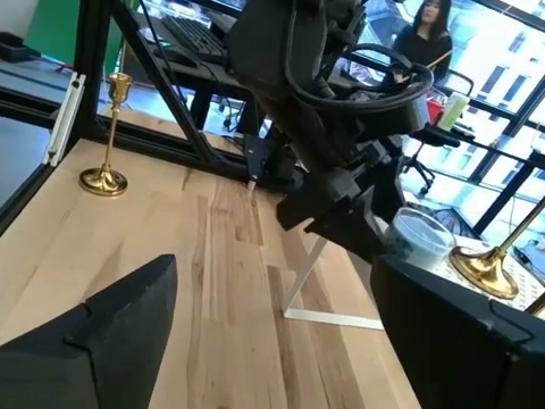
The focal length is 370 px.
Query: I need the actual distance from the surface at x=485, y=168 to the surface at x=70, y=235, not the on-screen one. Use mm.
Result: Just about 4784 mm.
Query: is the surface at x=187, y=235 more distant from the lens than the surface at x=336, y=166
Return a boolean.
Result: True
Query: What distance separates the surface at x=7, y=268 from the camera (mm)?
Result: Approximately 350 mm.
